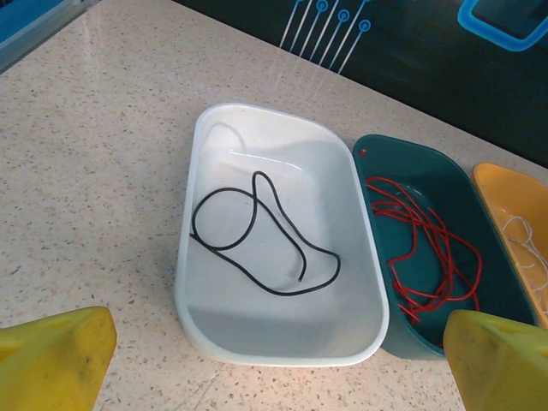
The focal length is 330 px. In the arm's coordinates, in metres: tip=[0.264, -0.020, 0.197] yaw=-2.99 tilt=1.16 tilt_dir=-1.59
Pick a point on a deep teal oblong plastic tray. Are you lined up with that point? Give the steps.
Deep teal oblong plastic tray: at (440, 186)
Going straight down, the gripper lands at: (184, 404)
Gap right in the picture ≈ 0.276 m
Gap up in the picture ≈ 0.252 m
Picture right, in the arm's axes = (cos(yaw), sin(yaw)) = (cos(-2.99), sin(-2.99)) = (-0.989, -0.151)
Picture up, in the arm's axes = (-sin(yaw), cos(yaw)) = (0.151, -0.989)
Move = gap right × picture right + gap up × picture up = 0.276 × (-0.989, -0.151) + 0.252 × (0.151, -0.989) = (-0.235, -0.291) m
Goal = tip + move = (0.264, -0.020) + (-0.235, -0.291) = (0.029, -0.311) m
Distance to move = √((-0.235)² + (-0.291)²) = 0.374 m
Lined up (within 0.02 m)? 0.374 ≥ 0.02, so no
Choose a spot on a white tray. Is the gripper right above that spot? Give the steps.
White tray: at (331, 325)
Going straight down, the gripper lands at: (184, 404)
Gap right in the picture ≈ 0.118 m
Gap up in the picture ≈ 0.067 m
Picture right, in the arm's axes = (cos(yaw), sin(yaw)) = (cos(-2.99), sin(-2.99)) = (-0.989, -0.151)
Picture up, in the arm's axes = (-sin(yaw), cos(yaw)) = (0.151, -0.989)
Move = gap right × picture right + gap up × picture up = 0.118 × (-0.989, -0.151) + 0.067 × (0.151, -0.989) = (-0.107, -0.084) m
Goal = tip + move = (0.264, -0.020) + (-0.107, -0.084) = (0.157, -0.104) m
Distance to move = √((-0.107)² + (-0.084)²) = 0.136 m
Lined up (within 0.02 m)? 0.136 ≥ 0.02, so no
